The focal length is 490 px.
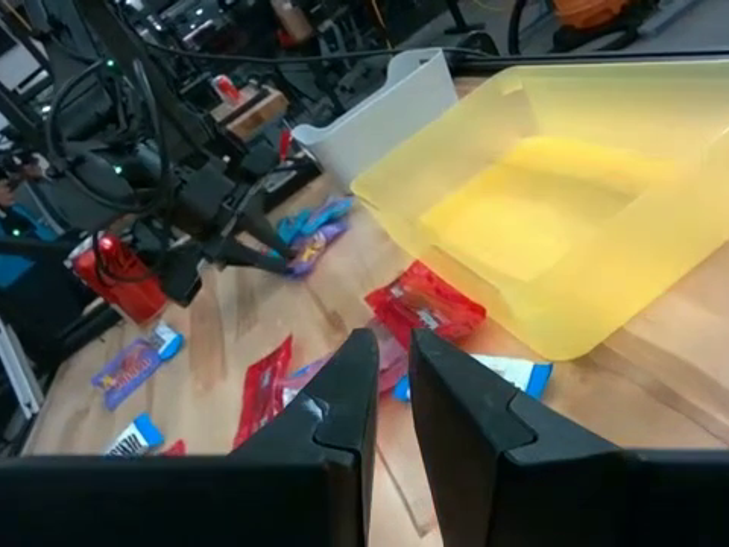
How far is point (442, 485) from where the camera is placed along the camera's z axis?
0.09m

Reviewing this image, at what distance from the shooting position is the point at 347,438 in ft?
0.20

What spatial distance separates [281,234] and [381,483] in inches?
14.15

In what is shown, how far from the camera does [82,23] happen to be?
0.49 m

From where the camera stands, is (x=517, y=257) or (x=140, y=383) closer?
(x=517, y=257)

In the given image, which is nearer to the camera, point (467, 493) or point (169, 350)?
point (467, 493)

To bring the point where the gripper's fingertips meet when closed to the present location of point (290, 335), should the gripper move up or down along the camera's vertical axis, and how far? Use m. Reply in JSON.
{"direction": "down", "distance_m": 0.035}

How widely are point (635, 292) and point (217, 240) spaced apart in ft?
1.19

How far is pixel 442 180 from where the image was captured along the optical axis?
0.46 meters

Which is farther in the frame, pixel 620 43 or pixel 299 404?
pixel 620 43

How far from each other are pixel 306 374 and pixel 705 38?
256.3cm

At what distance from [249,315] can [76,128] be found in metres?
0.24

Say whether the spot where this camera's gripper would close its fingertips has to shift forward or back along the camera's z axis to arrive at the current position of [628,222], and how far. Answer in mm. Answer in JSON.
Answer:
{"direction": "forward", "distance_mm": 114}

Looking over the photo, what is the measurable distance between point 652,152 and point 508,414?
13.81 inches

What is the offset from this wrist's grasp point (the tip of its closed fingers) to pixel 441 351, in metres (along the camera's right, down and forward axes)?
(0.005, -0.003, -0.016)

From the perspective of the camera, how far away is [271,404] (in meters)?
0.35

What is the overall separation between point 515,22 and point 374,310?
342.6 cm

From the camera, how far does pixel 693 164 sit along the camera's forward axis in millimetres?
221

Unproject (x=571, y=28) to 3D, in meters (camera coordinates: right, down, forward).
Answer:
(1.180, -1.396, 2.813)

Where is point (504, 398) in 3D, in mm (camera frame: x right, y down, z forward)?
(21, 19, 74)

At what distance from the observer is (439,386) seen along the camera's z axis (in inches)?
3.35

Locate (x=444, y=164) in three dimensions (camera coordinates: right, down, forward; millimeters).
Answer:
(73, -99, 454)

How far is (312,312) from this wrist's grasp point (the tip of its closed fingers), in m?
0.33

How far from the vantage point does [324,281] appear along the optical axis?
1.537ft

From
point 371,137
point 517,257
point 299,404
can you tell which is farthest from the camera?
point 371,137

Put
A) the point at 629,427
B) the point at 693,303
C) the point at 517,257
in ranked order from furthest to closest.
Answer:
1. the point at 517,257
2. the point at 693,303
3. the point at 629,427

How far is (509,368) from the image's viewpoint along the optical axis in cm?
26.3
